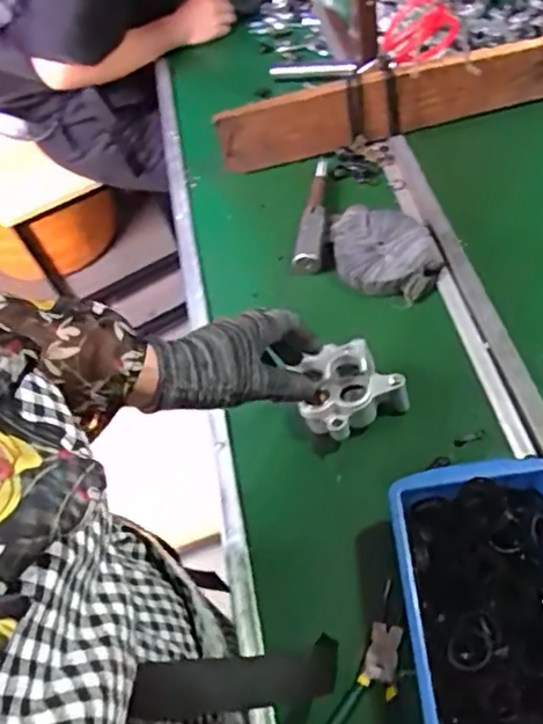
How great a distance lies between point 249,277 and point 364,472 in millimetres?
299

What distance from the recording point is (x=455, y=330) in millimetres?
655

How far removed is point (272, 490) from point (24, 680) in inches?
15.74

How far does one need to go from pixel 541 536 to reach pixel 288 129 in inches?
21.55

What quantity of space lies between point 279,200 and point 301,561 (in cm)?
42.0

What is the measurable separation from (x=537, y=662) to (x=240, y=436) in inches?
12.31

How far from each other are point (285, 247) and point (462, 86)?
0.30 meters

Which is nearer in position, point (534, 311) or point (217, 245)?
point (534, 311)

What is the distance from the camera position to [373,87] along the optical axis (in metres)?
0.78

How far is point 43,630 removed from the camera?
22.5 centimetres

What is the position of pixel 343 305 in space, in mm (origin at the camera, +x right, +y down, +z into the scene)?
(81, -64, 712)

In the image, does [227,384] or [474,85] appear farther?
[474,85]

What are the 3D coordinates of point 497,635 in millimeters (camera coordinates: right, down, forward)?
(162, 193, 464)

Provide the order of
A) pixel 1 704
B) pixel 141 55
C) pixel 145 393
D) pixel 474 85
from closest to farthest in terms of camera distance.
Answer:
pixel 1 704
pixel 145 393
pixel 474 85
pixel 141 55

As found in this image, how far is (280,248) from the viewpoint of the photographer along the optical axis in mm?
767

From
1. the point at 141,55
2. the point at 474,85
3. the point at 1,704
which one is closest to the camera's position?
the point at 1,704

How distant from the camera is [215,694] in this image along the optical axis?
33.3 centimetres

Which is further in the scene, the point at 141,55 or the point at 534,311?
the point at 141,55

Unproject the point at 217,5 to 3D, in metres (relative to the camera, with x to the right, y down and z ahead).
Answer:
(-0.085, -0.575, 1.036)

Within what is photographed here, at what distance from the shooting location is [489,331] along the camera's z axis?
0.65 metres

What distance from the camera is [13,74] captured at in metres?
1.11

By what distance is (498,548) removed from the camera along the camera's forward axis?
481 millimetres

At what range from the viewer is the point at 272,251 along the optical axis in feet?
2.55
